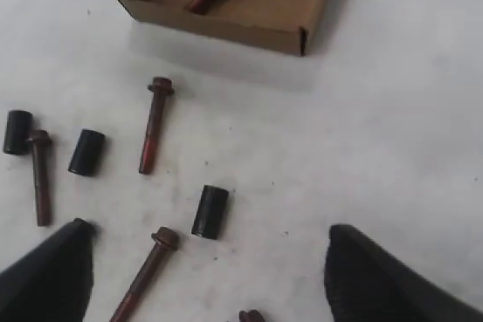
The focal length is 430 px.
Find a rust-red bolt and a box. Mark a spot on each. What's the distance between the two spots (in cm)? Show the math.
Rust-red bolt: at (162, 87), depth ≈ 32.0 cm
Box: at (272, 11), depth ≈ 33.3 cm
Gap in the image plane ≈ 10.3 cm
Depth gap = 33.3 - 32.0 = 1.3 cm
Distance = √(gap in the image plane² + depth gap²) = √(10.3² + 1.3²) = 10.4 cm
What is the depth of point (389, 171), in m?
0.278
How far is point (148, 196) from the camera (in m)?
0.312
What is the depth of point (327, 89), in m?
0.305
